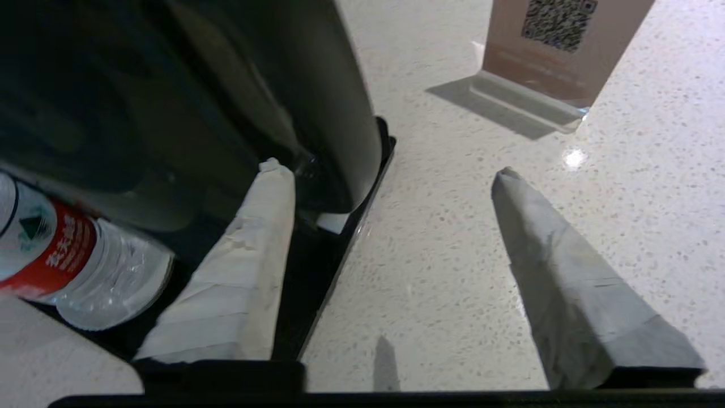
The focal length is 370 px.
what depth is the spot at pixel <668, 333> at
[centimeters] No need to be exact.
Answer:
The depth is 7 cm.
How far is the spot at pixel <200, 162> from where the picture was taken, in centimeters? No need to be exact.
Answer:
Depth: 16 cm.
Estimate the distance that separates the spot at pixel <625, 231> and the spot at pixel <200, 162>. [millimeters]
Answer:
It's about 268 mm.
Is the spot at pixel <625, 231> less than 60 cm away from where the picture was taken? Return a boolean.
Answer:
True
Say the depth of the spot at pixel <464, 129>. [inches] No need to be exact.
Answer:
The camera is 12 in from the spot at pixel <464, 129>.
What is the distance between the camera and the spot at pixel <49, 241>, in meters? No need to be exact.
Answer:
Depth: 0.23 m.
